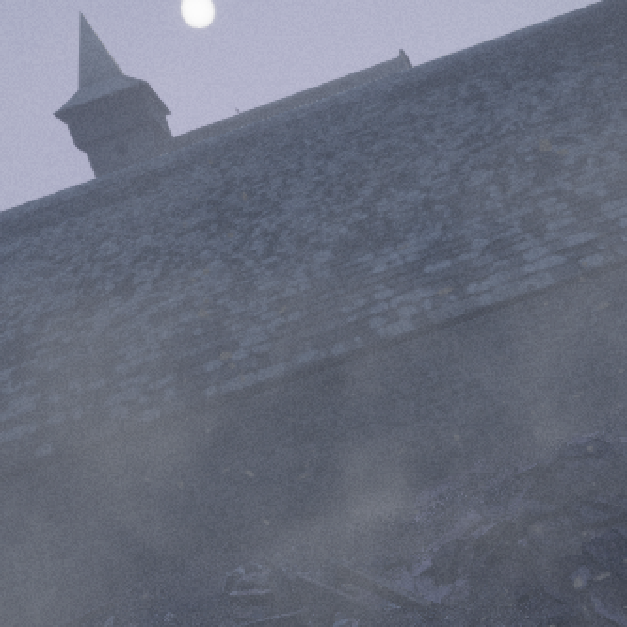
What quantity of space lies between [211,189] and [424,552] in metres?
10.8

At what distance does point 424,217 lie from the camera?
12726 mm

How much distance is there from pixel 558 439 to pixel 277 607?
5.51 metres

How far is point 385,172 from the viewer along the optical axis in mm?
14105

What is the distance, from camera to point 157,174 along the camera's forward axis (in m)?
17.1

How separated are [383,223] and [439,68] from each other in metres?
6.54

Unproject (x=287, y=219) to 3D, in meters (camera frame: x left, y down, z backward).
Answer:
(0.58, -2.16, -13.90)

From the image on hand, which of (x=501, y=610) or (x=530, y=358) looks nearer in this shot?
(x=501, y=610)

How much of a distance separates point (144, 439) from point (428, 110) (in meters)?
10.6

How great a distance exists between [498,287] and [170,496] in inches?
282

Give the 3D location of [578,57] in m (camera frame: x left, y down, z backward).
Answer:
(-6.81, -6.56, -15.23)

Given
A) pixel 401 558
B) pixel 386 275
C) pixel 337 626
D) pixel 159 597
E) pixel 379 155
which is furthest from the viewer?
pixel 379 155

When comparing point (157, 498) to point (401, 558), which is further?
point (157, 498)

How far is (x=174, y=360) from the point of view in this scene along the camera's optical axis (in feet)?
38.9

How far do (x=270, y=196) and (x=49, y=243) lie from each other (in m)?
6.11

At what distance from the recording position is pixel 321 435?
11112 millimetres

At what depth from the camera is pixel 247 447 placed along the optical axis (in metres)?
11.1

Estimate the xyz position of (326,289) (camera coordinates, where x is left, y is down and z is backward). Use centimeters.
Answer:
(-28, -49, -1207)

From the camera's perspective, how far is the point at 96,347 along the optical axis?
12653mm

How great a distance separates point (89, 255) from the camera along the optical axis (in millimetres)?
15207

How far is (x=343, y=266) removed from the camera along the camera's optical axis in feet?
40.6

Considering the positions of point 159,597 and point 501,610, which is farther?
point 159,597

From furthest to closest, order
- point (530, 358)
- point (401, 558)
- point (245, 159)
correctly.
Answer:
point (245, 159) > point (530, 358) > point (401, 558)
